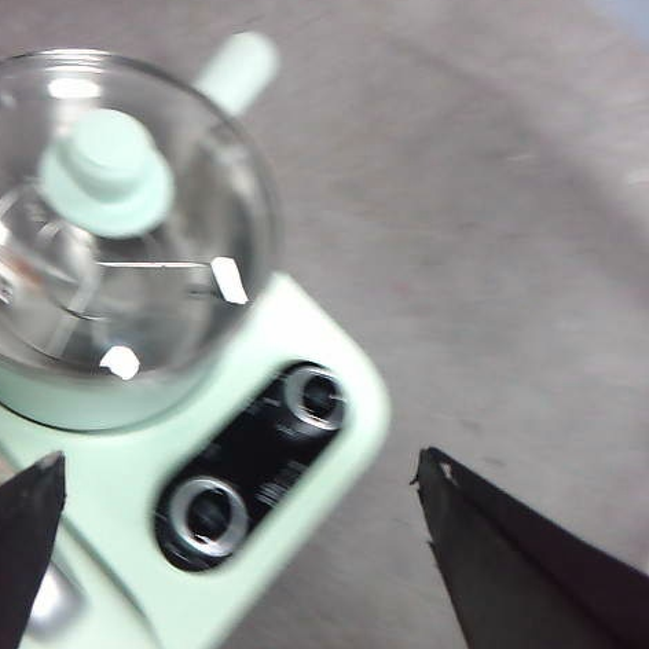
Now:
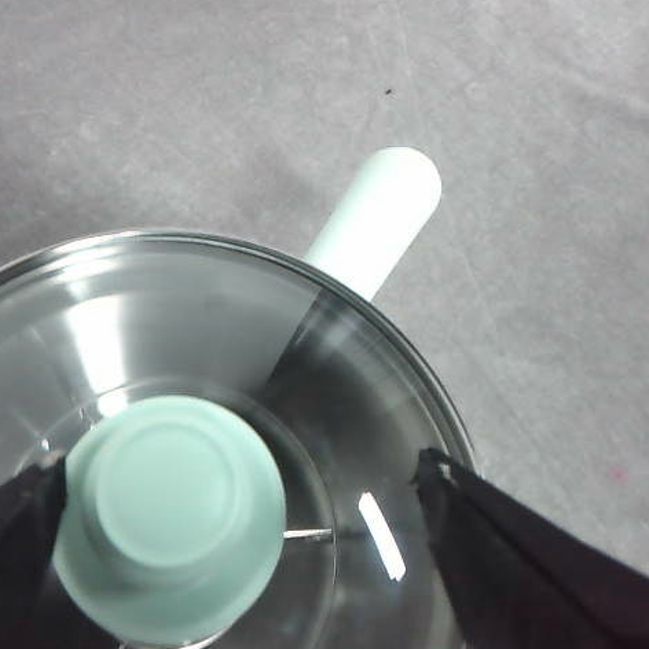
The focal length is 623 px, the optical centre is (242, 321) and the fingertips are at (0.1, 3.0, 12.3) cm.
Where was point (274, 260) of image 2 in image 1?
[166, 81]
